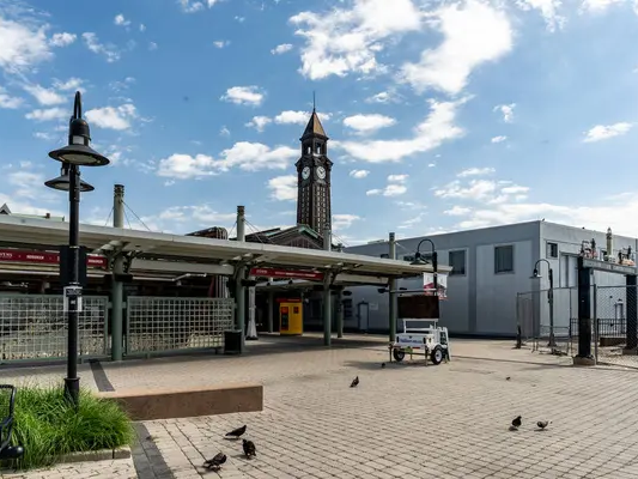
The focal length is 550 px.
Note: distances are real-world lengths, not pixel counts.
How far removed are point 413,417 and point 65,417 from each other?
15.7ft

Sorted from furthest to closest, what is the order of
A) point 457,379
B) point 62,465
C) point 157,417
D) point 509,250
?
point 509,250 → point 457,379 → point 157,417 → point 62,465

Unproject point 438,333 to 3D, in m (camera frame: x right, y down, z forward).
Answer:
(3.60, 2.83, 16.66)

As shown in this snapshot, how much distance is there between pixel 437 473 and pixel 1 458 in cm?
390

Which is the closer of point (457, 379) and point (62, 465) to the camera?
point (62, 465)

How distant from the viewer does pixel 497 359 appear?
17.9 m

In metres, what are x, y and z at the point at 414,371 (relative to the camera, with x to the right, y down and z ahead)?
(2.44, 3.37, 14.09)

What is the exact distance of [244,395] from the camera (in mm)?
8449

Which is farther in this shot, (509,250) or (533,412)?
(509,250)

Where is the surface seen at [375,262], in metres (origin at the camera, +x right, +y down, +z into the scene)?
(2.16, 0.90, 21.23)

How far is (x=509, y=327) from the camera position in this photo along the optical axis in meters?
31.7

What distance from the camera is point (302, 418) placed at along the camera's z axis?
8090 mm

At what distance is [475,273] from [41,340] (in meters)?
25.7

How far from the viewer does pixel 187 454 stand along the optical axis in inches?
239

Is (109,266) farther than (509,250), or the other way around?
(509,250)

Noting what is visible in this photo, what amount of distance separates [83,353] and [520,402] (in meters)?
11.4

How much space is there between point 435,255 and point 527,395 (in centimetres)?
903

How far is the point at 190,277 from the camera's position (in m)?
29.3

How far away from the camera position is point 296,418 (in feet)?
26.6

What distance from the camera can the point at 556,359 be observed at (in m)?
18.0

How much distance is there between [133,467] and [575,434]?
18.1 ft

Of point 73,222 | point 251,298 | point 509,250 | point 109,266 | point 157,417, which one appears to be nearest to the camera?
point 73,222

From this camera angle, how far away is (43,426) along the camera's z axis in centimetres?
555
